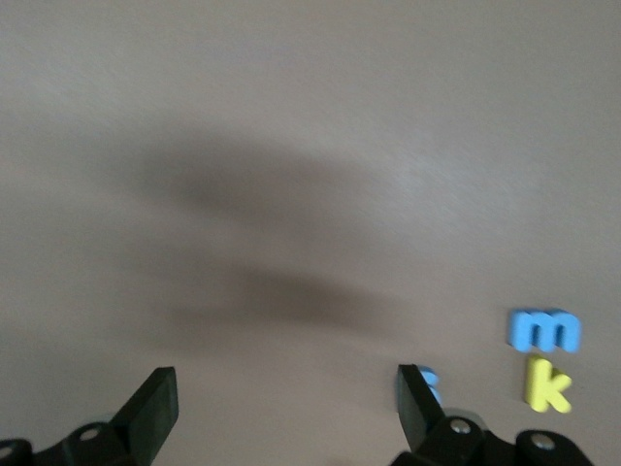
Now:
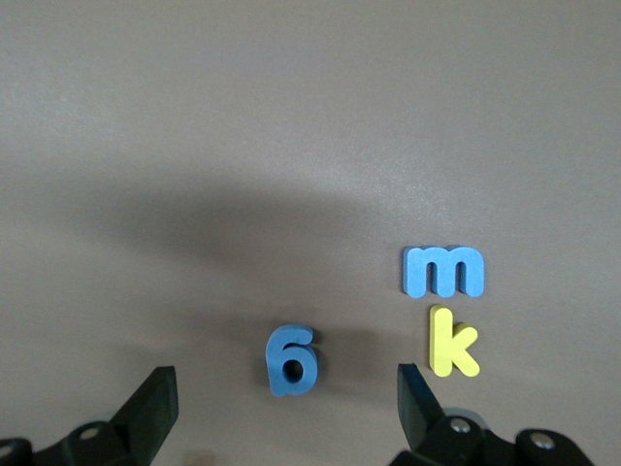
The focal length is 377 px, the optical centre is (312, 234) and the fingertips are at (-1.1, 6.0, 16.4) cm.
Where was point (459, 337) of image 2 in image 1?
[555, 382]
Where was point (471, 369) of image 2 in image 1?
[563, 407]
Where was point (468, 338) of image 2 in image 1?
[563, 383]
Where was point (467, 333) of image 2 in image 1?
[562, 379]
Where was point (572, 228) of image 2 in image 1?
out of view
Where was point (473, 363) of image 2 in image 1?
[566, 403]
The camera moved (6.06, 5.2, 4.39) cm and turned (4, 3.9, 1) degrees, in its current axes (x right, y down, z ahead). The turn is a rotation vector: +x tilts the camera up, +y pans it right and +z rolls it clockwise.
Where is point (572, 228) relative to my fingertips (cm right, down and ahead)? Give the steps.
Match in image 1: out of view, so can't triangulate
Depth ~ 17.9 cm
Right of the camera ~ 12.5 cm
Down from the camera ~ -0.3 cm
From the fingertips = (right, down, depth) - fingertips = (12.5, -0.3, 17.9) - (-1.1, 6.0, 16.4) = (13.6, -6.3, 1.5) cm
Between the fingers? no
